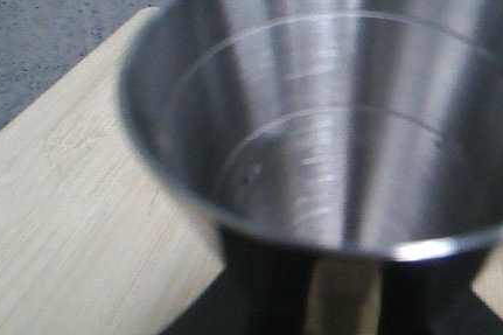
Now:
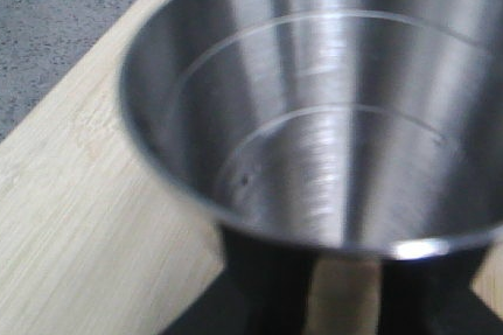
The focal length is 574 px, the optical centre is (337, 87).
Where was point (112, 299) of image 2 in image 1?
[73, 322]
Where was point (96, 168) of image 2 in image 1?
[65, 188]
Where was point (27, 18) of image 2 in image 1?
[6, 44]
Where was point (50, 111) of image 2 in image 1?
[21, 130]
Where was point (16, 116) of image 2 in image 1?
out of view
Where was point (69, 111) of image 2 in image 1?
[41, 130]
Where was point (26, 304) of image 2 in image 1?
out of view
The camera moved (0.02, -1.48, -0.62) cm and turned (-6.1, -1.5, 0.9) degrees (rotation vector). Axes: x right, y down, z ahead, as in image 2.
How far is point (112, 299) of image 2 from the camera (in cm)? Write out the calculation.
Match in image 1: (73, 322)
Lens distortion: small
Without the rotation = (73, 322) rotated by (6.1, 1.5, -0.9) degrees = (103, 255)
Parallax in y = 255 − 299 = -44 px
Pixels from centre = 255 − 87 = 168 px
Depth = (focal length × move down − pixels from centre × move ahead) / parallax = (574 × (-1.48) − 168 × (-0.62)) / (-44) = (-849.52 − (-104.16)) / (-44) = -745.36 / (-44) = 16.9 cm
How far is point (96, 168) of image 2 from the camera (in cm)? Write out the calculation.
Match in image 1: (65, 188)
Lens distortion: small
Without the rotation = (65, 188) rotated by (6.1, 1.5, -0.9) degrees = (88, 129)
Parallax in y = 129 − 168 = -39 px
Pixels from centre = 129 − 87 = 42 px
Depth = (focal length × move down − pixels from centre × move ahead) / parallax = (574 × (-1.48) − 42 × (-0.62)) / (-39) = (-849.52 − (-26.04)) / (-39) = -823.48 / (-39) = 21.1 cm
